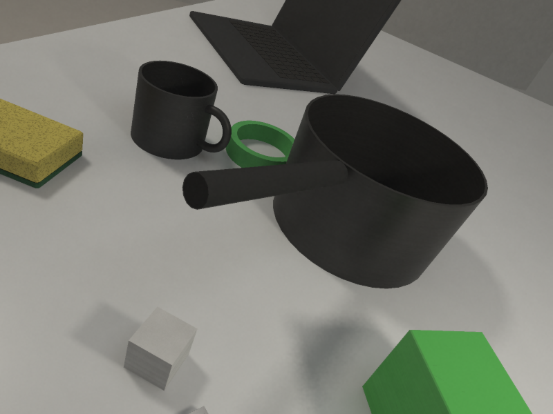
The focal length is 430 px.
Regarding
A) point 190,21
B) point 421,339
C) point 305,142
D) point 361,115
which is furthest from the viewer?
point 190,21

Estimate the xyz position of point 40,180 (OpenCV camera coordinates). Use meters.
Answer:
(-0.216, -0.024, 0.395)

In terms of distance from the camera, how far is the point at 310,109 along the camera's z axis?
0.460 metres

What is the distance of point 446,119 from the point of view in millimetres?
924

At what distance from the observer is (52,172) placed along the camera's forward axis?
40.9 centimetres

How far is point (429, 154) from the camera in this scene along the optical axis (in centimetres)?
52.4

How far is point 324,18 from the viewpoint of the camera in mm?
874

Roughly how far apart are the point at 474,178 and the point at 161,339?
35.9 cm

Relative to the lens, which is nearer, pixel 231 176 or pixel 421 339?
pixel 231 176

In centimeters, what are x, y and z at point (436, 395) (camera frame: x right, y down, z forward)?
(9.9, 11.6, 26.7)

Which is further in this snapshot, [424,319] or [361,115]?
[361,115]

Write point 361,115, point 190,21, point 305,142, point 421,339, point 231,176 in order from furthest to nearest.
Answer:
point 190,21 → point 361,115 → point 305,142 → point 421,339 → point 231,176

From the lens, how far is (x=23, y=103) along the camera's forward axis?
19.39 inches

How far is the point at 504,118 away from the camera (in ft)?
3.505

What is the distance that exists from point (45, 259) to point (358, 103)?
37.0 cm

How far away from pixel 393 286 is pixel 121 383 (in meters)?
0.276

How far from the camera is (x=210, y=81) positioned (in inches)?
20.07

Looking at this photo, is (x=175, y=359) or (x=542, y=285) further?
(x=542, y=285)

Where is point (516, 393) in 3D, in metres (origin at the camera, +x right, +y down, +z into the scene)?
(0.157, 0.122, 0.283)

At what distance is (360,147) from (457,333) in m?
0.300

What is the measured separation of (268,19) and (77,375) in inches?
39.20

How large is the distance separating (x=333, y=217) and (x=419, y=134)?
0.198 meters

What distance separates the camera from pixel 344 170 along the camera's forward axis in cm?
37.1
